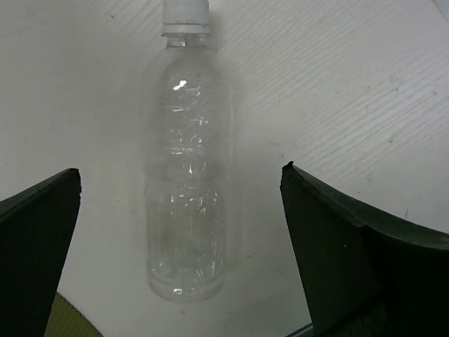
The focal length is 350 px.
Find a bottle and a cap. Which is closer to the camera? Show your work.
Bottle: pixel (187, 104), depth ≈ 26.7 cm
Cap: pixel (185, 15), depth ≈ 21.4 cm
Compare the depths: 21.4 < 26.7
Closer: cap
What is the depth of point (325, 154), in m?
0.264
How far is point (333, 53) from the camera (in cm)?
24.6
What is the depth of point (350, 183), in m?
0.267
